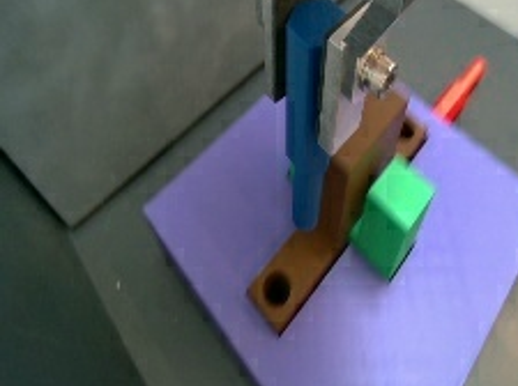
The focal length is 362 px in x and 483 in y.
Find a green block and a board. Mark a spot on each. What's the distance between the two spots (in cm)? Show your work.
Green block: at (390, 221), depth ≈ 22.1 cm
Board: at (208, 226), depth ≈ 27.7 cm
Gap across the image ≈ 12.4 cm
Depth gap = 27.7 - 22.1 = 5.6 cm
Distance = sqrt(gap across the image^2 + depth gap^2) = sqrt(12.4^2 + 5.6^2) = 13.6 cm
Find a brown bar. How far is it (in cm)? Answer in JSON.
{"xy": [348, 192], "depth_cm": 21.6}
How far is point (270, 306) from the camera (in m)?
0.239
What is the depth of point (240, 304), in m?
0.249
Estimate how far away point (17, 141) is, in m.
0.309
